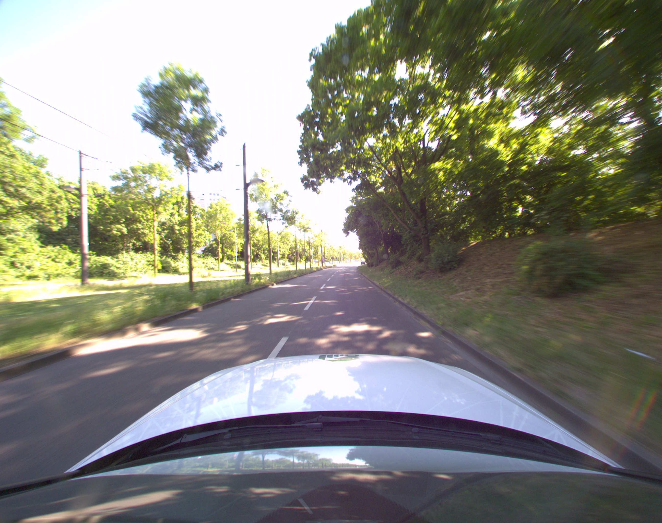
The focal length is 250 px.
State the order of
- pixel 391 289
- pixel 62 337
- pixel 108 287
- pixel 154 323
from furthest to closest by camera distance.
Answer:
pixel 108 287
pixel 391 289
pixel 154 323
pixel 62 337

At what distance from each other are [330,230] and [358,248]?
14.0 m

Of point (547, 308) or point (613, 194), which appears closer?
point (547, 308)

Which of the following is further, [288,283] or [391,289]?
[288,283]

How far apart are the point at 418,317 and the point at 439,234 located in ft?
48.0

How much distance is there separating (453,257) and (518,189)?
400 centimetres

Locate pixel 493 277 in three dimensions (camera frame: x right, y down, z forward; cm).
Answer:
(479, 51, 750)

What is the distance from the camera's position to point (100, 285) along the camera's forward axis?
1488 centimetres

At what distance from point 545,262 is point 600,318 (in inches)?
58.3

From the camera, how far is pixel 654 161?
16.8 feet

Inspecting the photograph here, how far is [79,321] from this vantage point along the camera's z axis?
5.09 metres

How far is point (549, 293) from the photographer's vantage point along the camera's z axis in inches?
195

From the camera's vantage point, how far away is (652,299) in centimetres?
352

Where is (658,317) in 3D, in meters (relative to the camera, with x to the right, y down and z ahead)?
(4.25, 0.74, 3.26)

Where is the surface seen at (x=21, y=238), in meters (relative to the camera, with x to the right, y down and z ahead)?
(-29.13, -2.01, 22.94)

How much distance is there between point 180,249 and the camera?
47.0 m

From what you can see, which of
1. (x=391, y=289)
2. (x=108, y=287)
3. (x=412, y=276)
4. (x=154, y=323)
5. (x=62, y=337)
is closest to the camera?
(x=62, y=337)

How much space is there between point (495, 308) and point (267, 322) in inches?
213

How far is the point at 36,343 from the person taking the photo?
399 centimetres

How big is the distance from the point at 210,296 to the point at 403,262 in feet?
48.6

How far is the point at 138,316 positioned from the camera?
5870 millimetres

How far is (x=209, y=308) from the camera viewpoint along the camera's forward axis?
8.17m

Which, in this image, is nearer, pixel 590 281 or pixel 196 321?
pixel 590 281
